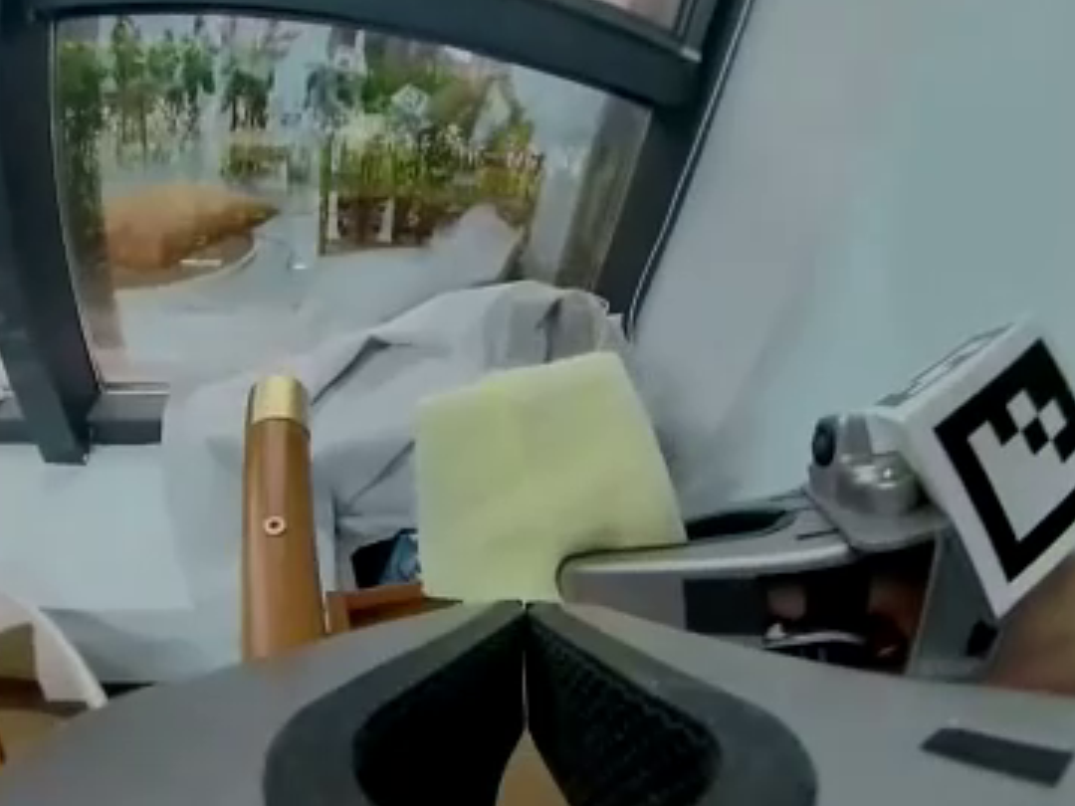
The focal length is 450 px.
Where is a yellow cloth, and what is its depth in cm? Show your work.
Pixel: (541, 467)
Edges: (418, 508), (661, 458)
Size in pixels = sqrt((661 - 418)^2 + (508 - 458)^2) = 248 px
True size ≈ 9.2 cm
Distance from the camera = focal length * true size / size in pixels = 450 * 9.2 / 248 = 16.7 cm
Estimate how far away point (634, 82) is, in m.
0.544
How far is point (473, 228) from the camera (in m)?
0.821
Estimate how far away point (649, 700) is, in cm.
6.4
